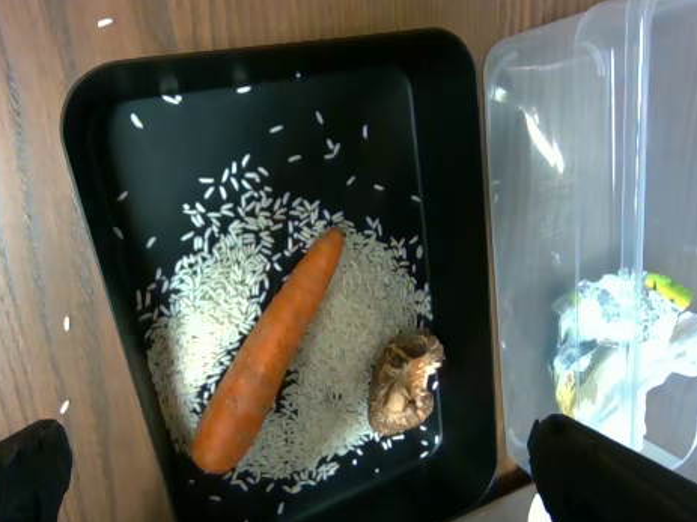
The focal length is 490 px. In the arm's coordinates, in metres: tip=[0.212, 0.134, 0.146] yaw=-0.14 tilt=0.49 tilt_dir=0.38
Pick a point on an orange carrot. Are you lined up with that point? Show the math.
Orange carrot: at (268, 348)
Where the gripper would land: (162, 277)
Error right in the picture ≈ 0.045 m
Error up in the picture ≈ -0.035 m
Picture right, in the arm's axes = (cos(yaw), sin(yaw)) = (cos(-0.14), sin(-0.14)) = (0.990, -0.140)
Picture up, in the arm's axes = (-sin(yaw), cos(yaw)) = (0.140, 0.990)
Move = error right * picture right + error up * picture up = 0.045 * (0.990, -0.140) + (-0.035) * (0.140, 0.990) = (0.040, -0.041) m
Target = tip + move = (0.212, 0.134) + (0.040, -0.041) = (0.252, 0.093) m
Length of the move = sqrt(0.040^2 + (-0.041)^2) = 0.057 m
Lined up (within 0.02 m)? 0.057 >= 0.02, so no
